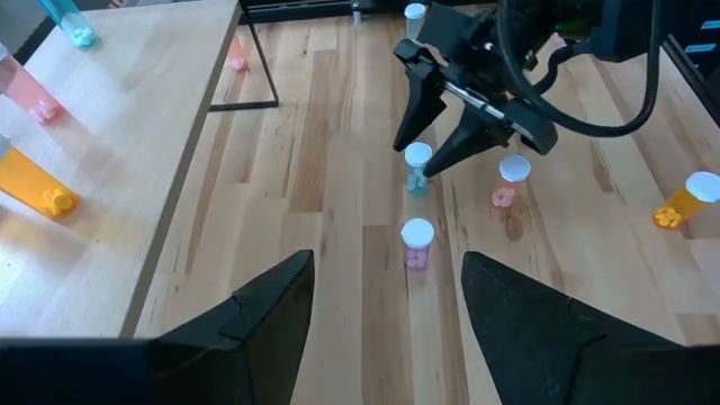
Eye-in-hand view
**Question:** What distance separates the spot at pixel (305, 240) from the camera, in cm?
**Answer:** Around 38.2 centimeters

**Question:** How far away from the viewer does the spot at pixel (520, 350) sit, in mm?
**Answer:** Around 77 millimeters

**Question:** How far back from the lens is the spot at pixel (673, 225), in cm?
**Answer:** Around 34.7 centimeters

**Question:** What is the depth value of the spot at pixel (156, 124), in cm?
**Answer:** Around 27.8 centimeters

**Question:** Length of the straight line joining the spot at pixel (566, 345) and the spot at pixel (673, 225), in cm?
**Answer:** Around 38.8 centimeters

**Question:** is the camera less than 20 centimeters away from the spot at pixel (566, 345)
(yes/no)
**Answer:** Yes

